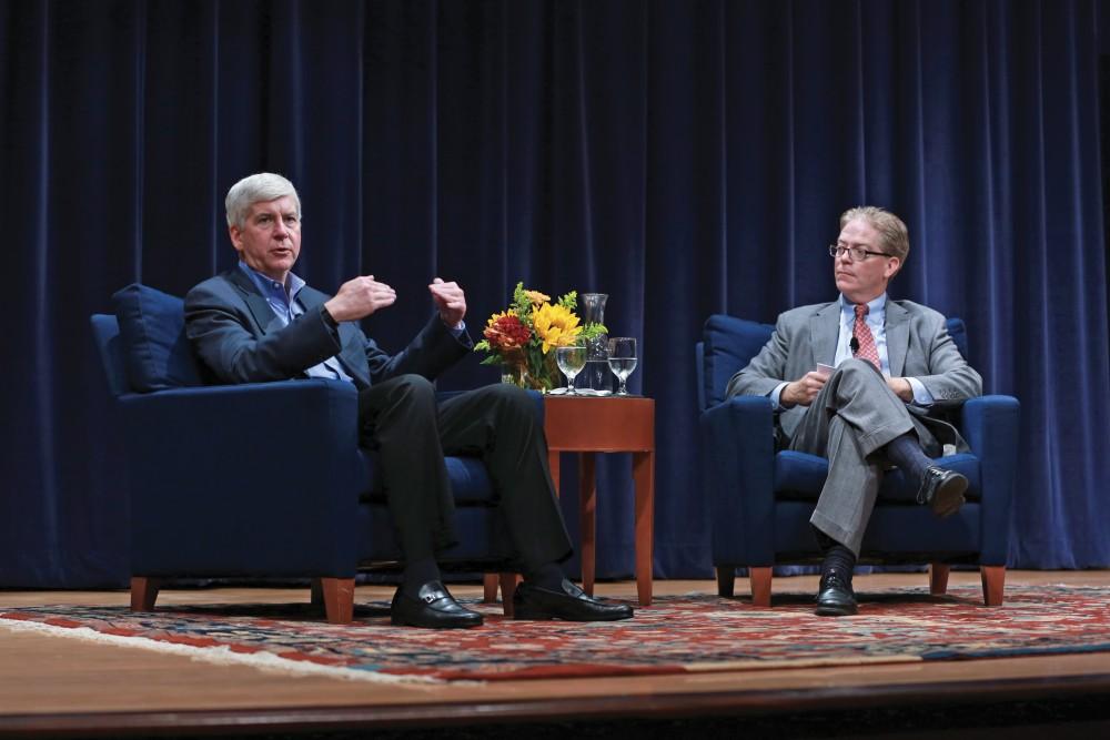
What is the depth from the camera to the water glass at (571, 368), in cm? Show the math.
Edges: (565, 345), (573, 394)
Physical size across the line of sight ~ 13.4 cm
Size in the image = sqrt((573 - 565)**2 + (394 - 345)**2) = 50 px
Focal length ~ 2860 px
Depth = focal length * physical size / size in the image = 2860 * 13.4 / 50 = 766.5 cm
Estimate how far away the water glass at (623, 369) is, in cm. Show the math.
Edges: (622, 337), (622, 395)
Physical size across the line of sight ~ 16.2 cm
Size in the image = 395 - 337 = 58 px
Depth = focal length * physical size / size in the image = 2860 * 16.2 / 58 = 798.8 cm
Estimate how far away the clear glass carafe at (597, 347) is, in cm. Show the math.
Edges: (598, 292), (593, 392)
Physical size across the line of sight ~ 27.6 cm
Size in the image = sqrt((598 - 593)**2 + (392 - 292)**2) = 100 px
Depth = focal length * physical size / size in the image = 2860 * 27.6 / 100 = 789.4 cm
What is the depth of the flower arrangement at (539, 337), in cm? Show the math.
Edges: (498, 366), (575, 291)
Physical size across the line of sight ~ 29.7 cm
Size in the image = sqrt((575 - 498)**2 + (366 - 291)**2) = 107 px
Depth = focal length * physical size / size in the image = 2860 * 29.7 / 107 = 793.9 cm
